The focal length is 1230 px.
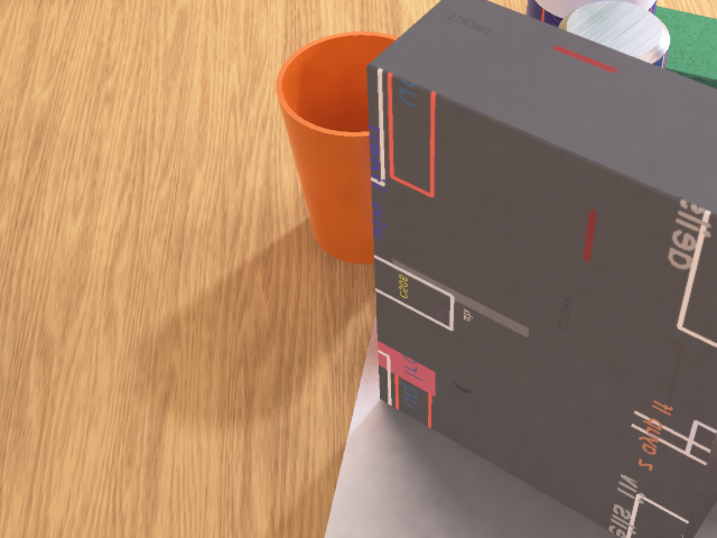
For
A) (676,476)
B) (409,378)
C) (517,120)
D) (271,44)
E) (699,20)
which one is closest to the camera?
(517,120)

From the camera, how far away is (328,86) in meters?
0.656

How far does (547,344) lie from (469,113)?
0.109 metres

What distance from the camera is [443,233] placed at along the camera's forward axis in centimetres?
49.2

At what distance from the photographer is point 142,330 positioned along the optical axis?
2.122ft

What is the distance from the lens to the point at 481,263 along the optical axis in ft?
1.604

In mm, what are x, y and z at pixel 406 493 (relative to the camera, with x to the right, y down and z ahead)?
(22, 104, 573)

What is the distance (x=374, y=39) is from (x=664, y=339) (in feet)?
0.857

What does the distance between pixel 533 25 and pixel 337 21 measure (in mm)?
369

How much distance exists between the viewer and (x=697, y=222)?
403mm

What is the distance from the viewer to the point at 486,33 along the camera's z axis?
466 mm

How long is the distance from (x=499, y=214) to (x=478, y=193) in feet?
0.036

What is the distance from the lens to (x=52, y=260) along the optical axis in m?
0.683

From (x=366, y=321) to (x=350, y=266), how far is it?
40mm

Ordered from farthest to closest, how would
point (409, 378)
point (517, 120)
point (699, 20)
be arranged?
point (699, 20) → point (409, 378) → point (517, 120)

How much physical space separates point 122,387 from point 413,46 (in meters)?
0.256

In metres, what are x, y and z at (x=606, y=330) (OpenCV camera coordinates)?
(0.094, 0.023, 0.467)

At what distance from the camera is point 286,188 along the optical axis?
715 mm

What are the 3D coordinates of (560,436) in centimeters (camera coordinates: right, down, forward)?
(8.7, 7.2, 53.1)

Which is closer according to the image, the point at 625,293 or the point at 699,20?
the point at 625,293

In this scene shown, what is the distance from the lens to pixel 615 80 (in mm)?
444

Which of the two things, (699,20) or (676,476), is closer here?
(676,476)

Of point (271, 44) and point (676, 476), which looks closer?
point (676, 476)
